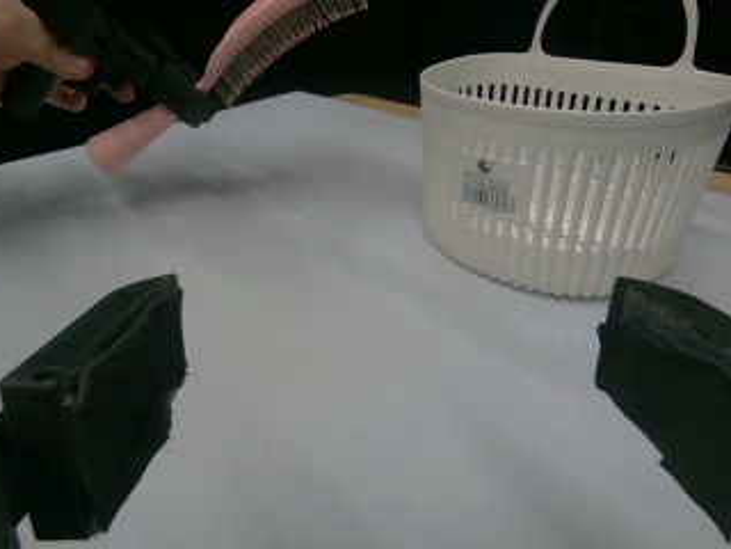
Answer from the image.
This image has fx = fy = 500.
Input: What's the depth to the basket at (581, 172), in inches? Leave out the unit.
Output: 9.1
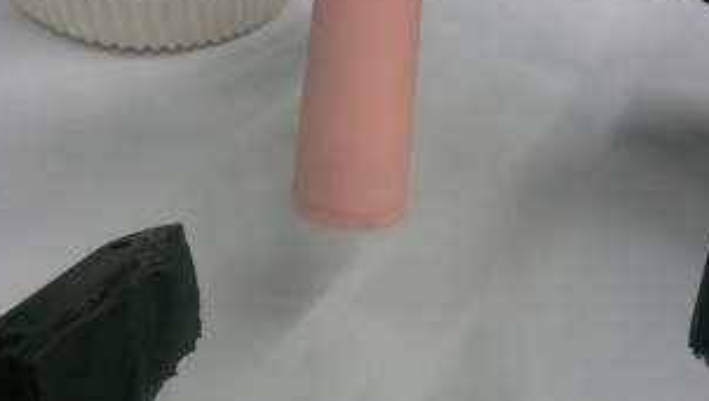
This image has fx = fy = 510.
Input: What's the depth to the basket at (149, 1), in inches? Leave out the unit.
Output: 9.2
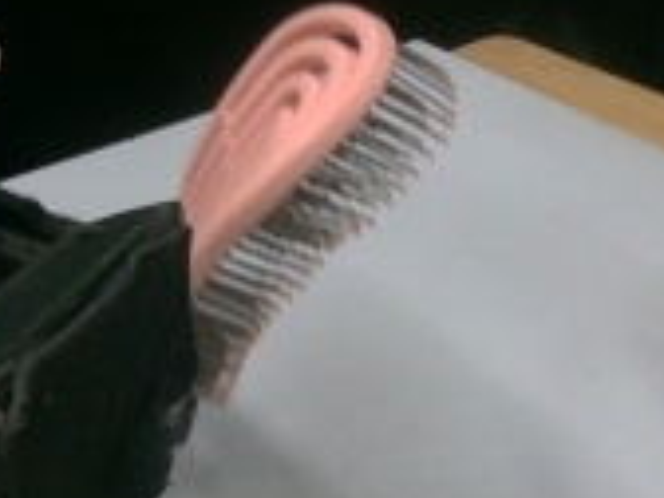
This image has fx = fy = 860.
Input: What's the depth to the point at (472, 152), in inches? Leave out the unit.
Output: 21.5
